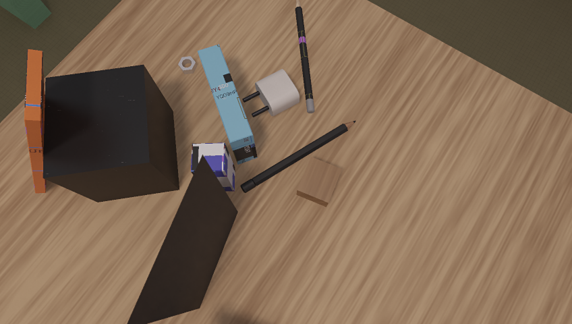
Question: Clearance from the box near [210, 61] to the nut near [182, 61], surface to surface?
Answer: 23 millimetres

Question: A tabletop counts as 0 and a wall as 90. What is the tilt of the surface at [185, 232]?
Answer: 90°

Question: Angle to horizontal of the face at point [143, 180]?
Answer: 90°

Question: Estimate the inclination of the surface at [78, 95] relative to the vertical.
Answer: 90°

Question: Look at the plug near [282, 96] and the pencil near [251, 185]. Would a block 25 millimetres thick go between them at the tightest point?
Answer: Yes

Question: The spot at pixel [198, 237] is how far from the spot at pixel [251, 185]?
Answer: 119 millimetres

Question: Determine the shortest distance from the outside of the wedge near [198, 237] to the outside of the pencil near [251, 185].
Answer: 19 millimetres

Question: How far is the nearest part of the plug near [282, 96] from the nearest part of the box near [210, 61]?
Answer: 6 millimetres

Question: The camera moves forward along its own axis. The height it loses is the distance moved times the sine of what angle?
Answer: 73°

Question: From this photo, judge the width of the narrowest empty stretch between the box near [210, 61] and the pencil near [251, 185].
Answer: 16 millimetres

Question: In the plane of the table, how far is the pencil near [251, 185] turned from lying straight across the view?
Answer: 32°

